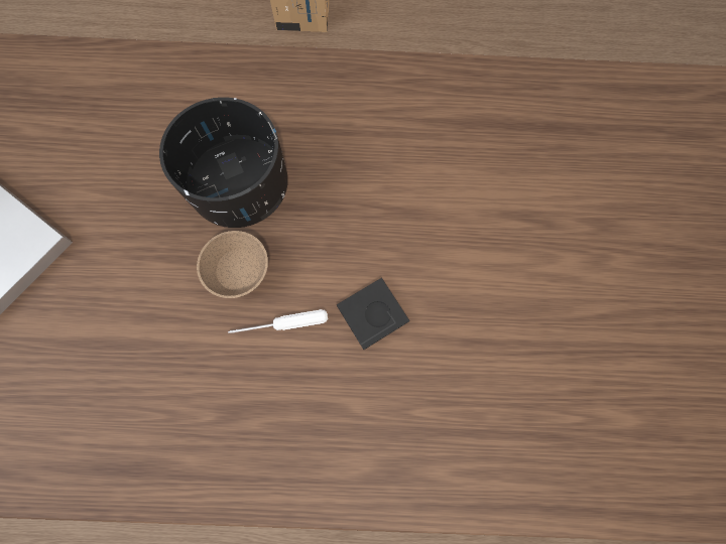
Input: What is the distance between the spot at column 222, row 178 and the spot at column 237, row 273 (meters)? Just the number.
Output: 0.13
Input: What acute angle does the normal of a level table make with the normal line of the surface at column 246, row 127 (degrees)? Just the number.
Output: 89
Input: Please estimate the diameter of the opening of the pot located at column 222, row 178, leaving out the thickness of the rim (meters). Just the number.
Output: 0.13
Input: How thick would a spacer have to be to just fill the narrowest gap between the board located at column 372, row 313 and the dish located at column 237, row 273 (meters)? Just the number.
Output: 0.09
